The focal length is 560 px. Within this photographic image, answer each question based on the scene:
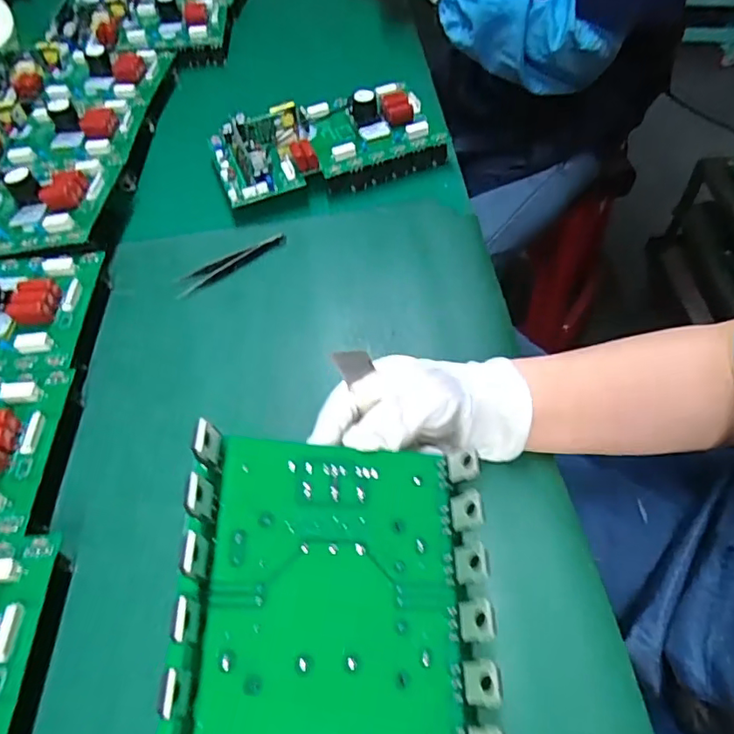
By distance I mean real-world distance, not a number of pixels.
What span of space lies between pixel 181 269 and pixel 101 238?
0.14m

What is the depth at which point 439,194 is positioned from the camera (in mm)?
561

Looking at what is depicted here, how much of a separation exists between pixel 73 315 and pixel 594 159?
0.79 metres

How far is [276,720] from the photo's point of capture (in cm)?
20.9

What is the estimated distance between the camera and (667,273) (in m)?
1.30

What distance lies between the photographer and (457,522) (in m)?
0.25

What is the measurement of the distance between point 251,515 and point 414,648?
91 millimetres

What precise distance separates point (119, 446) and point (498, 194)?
0.68 metres

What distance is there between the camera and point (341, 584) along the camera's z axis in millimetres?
239

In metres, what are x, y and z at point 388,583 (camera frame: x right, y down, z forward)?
(0.010, 0.096, 0.244)

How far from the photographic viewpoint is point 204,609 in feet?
0.72

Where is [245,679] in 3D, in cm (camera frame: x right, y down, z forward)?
(-4.7, 12.1, 21.3)

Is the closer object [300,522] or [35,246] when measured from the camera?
[300,522]

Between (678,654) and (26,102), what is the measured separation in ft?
2.66

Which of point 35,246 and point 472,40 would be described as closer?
point 35,246

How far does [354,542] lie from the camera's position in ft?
0.82

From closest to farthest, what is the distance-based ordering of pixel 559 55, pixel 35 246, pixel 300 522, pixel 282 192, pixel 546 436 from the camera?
pixel 300 522, pixel 546 436, pixel 35 246, pixel 282 192, pixel 559 55

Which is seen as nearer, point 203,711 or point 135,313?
point 203,711

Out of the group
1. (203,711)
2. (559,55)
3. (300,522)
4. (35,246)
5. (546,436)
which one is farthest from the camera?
(559,55)

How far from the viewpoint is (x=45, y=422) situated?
15.16 inches

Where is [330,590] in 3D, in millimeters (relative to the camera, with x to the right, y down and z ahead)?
(-15, 96, 237)

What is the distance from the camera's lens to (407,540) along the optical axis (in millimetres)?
256

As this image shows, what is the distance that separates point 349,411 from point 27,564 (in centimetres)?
21.1
